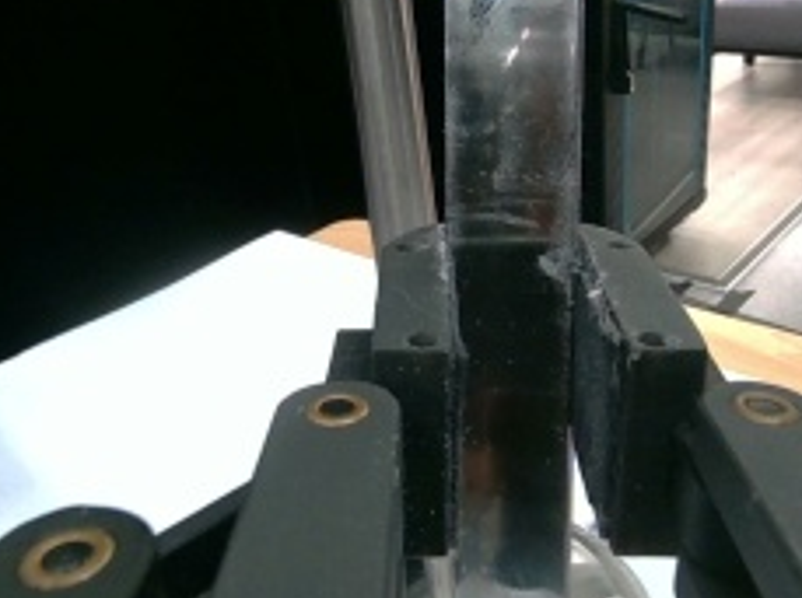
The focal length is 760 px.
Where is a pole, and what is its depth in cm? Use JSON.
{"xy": [379, 47], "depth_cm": 18.5}
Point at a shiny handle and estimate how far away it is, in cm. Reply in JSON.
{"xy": [513, 47], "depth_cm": 8.5}
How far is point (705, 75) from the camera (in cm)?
214.8
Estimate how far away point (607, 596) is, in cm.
29.7
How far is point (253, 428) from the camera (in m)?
0.424
